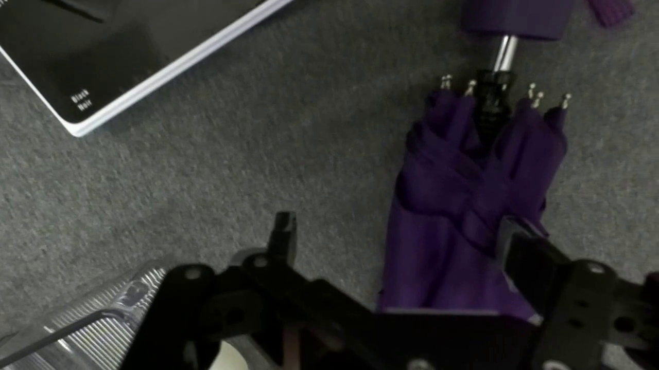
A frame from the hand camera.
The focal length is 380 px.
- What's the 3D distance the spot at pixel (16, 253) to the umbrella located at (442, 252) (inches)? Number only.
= 9.2
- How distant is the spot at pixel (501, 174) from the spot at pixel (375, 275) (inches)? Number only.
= 3.9
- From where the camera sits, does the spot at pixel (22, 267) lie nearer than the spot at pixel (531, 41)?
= no
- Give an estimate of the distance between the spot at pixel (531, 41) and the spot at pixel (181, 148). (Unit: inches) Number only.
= 6.8
